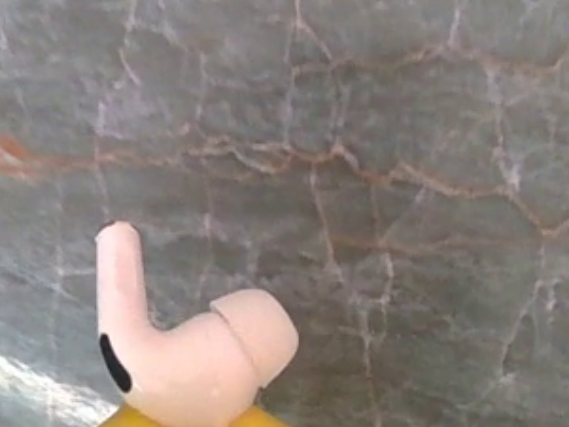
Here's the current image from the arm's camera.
From the camera's point of view, which is nearer: point (498, 195) or point (178, 397)? Answer in JSON. Answer: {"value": "point (178, 397)"}
Quick one: depth of point (350, 388) (mm)? Answer in JSON. Answer: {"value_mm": 119}
Find the depth of point (208, 40). Report lengths in mm. Answer in JSON. Answer: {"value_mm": 112}
how about point (80, 344), is it farther than 60 mm from the camera
Answer in JSON. Answer: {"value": true}
Need depth of point (524, 290) from the camera. Report lengths in mm. Answer in JSON. Answer: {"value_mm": 116}
